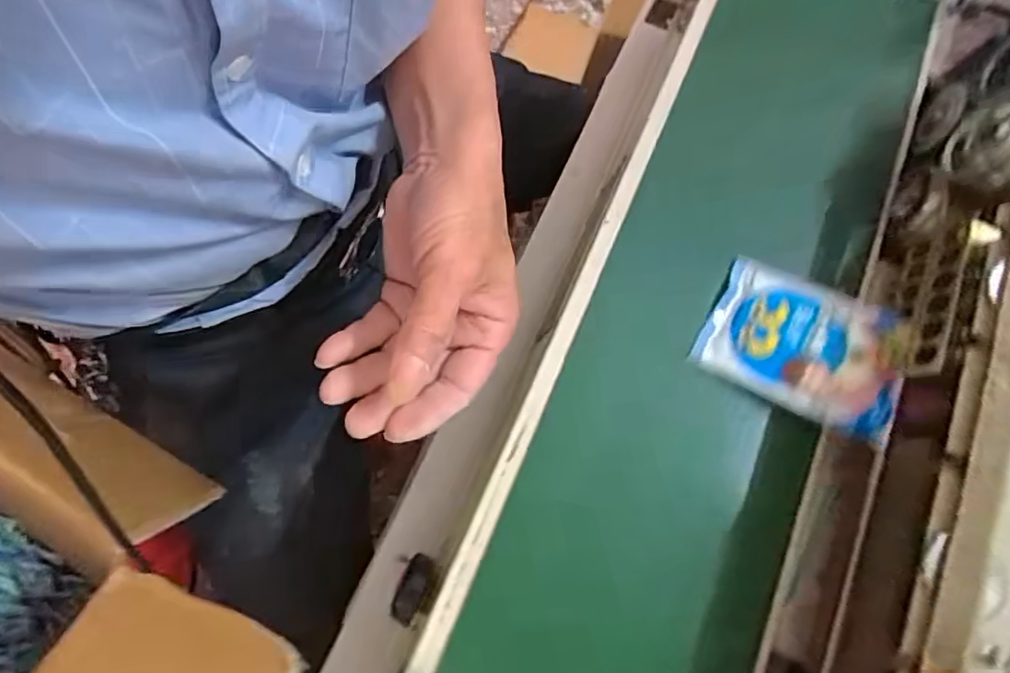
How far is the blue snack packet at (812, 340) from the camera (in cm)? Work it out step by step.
Opposite edges: (707, 314), (900, 393)
Physical span ≈ 11.4 cm
Apparent span = √((900 − 707)² + (393 − 314)²) = 209 px
Focal length ≈ 600 px
Distance from the camera = focal length × physical span / apparent span = 600 × 11.4 / 209 = 32.7 cm
